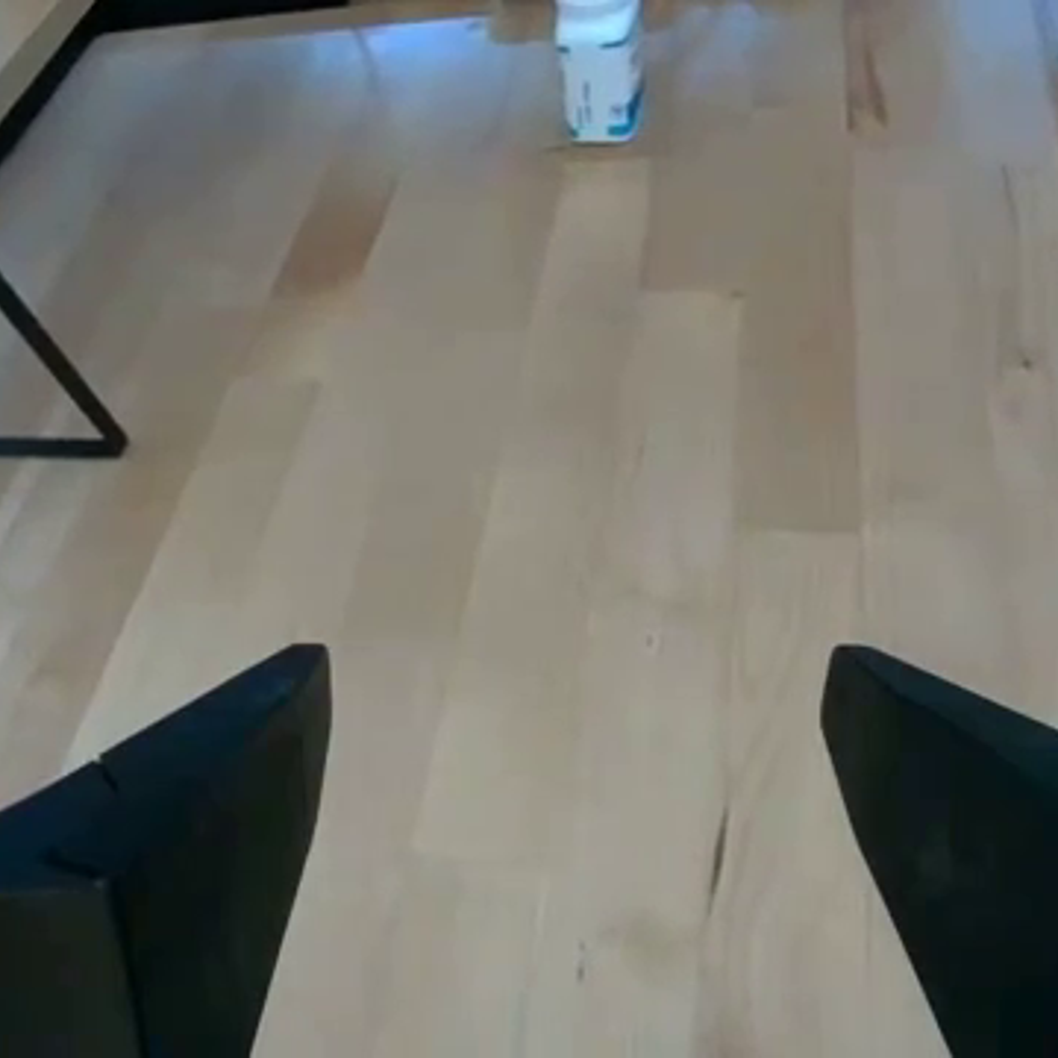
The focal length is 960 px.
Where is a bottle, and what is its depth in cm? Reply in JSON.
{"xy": [592, 54], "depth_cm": 46.7}
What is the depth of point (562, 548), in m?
0.367
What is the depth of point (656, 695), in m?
0.325
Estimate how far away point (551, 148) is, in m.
0.517
